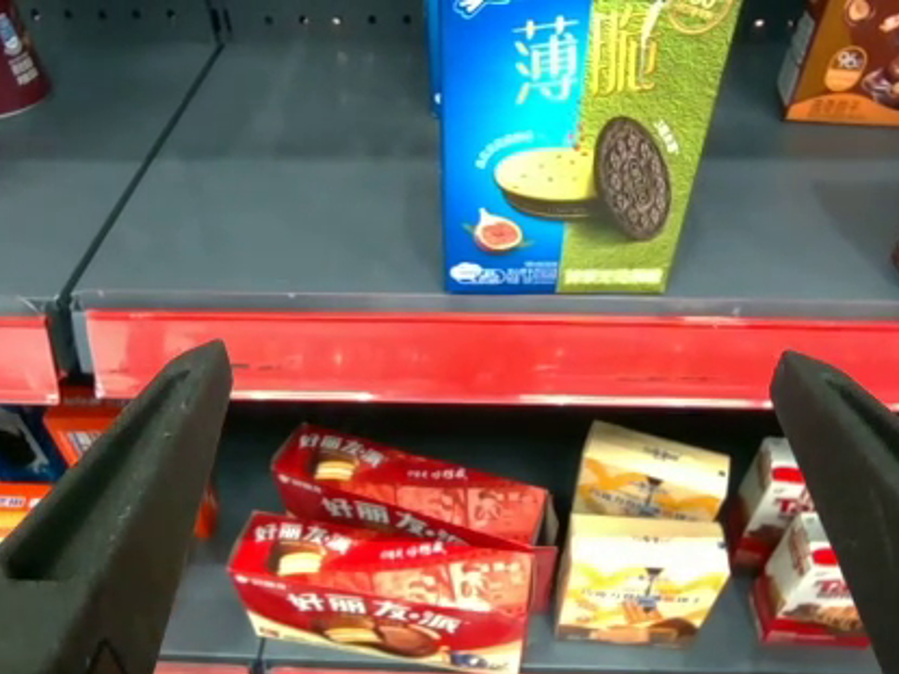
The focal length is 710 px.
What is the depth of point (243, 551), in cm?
55.5
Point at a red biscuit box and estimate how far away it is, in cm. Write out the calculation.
Location: (352, 588)
Opposite edges: (230, 570), (528, 617)
Size in pixels = √((528 - 230)² + (617 - 570)²) = 302 px
Actual size ≈ 23.1 cm
Depth = focal length · actual size / size in pixels = 710 · 23.1 / 302 = 54.3 cm
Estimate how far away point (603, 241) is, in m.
0.28
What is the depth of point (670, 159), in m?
0.26
